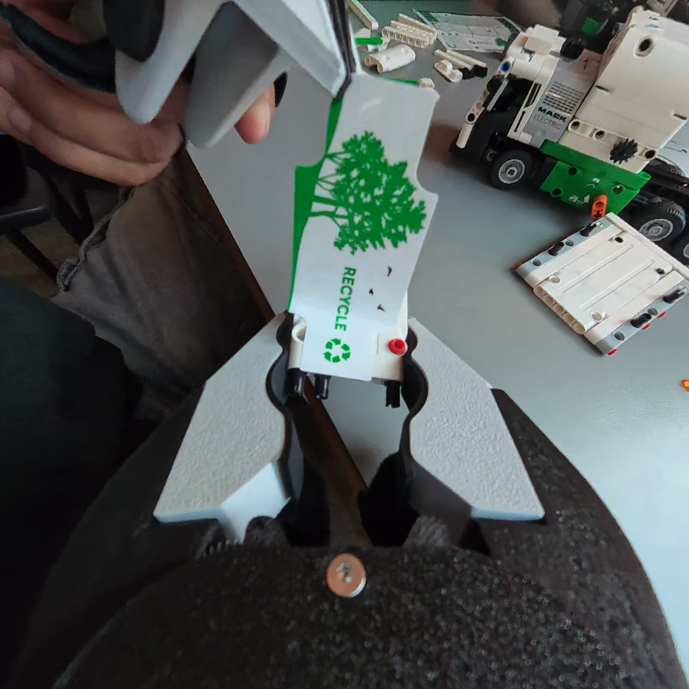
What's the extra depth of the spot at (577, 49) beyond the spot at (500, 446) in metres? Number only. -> 0.132
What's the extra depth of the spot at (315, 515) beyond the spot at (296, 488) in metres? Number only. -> 0.057
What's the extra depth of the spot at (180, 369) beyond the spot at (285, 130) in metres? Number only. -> 0.041
